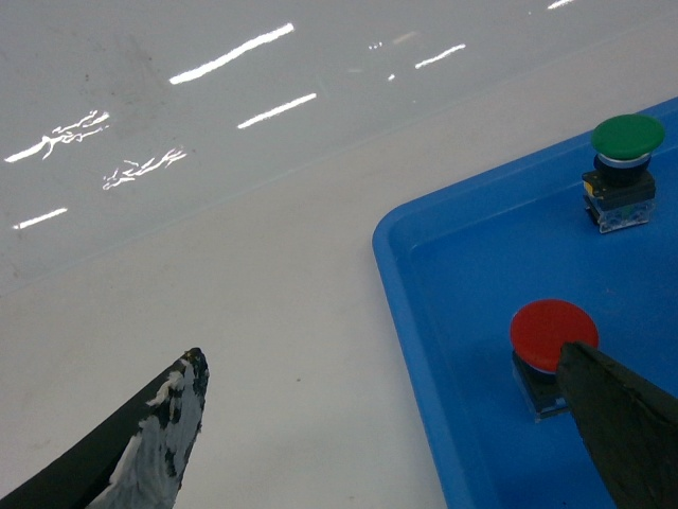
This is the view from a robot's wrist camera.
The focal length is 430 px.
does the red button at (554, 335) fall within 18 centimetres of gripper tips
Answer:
Yes
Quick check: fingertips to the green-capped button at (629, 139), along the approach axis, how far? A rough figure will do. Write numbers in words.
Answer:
Eighteen centimetres
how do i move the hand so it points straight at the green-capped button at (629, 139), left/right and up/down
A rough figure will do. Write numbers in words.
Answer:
Sixteen centimetres right, one centimetre up
